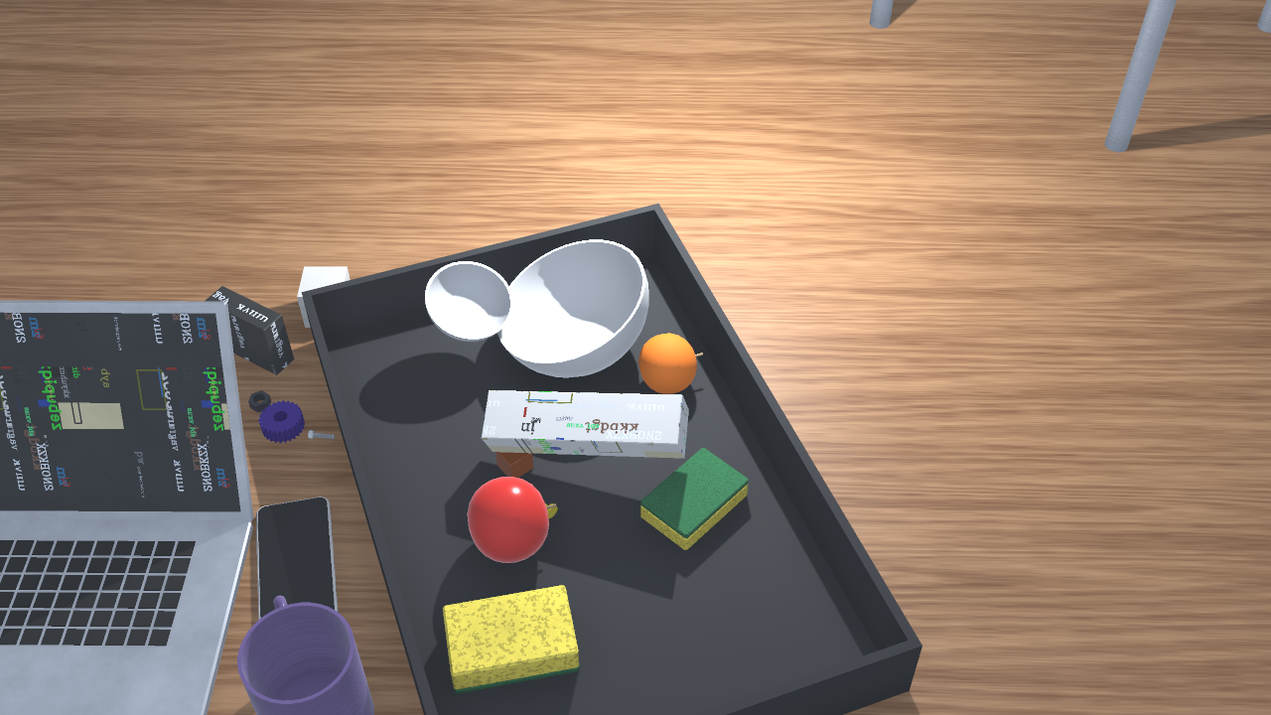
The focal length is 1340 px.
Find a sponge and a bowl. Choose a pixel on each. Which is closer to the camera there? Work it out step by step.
Sponge: pixel (694, 499), depth ≈ 126.7 cm
Bowl: pixel (469, 301), depth ≈ 140.4 cm
Comparison: 126.7 < 140.4
Closer to the camera: sponge
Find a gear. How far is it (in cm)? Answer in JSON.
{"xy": [281, 421], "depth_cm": 135.0}
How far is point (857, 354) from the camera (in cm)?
143.5
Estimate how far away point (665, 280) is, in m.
1.51
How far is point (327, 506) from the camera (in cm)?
128.8
